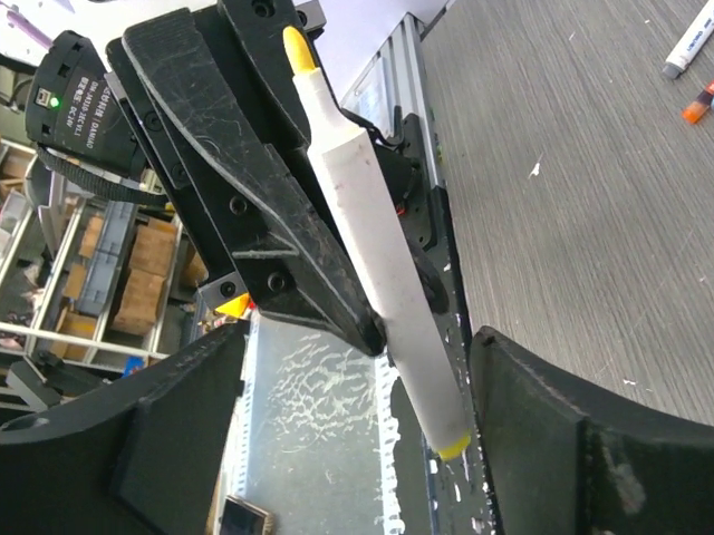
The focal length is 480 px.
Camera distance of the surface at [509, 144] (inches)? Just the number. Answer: 17.3
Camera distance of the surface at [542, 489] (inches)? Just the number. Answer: 3.5
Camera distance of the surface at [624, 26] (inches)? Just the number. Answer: 14.3
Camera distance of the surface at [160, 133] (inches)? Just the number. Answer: 6.4
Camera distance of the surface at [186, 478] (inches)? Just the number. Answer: 4.0
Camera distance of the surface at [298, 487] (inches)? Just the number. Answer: 22.5
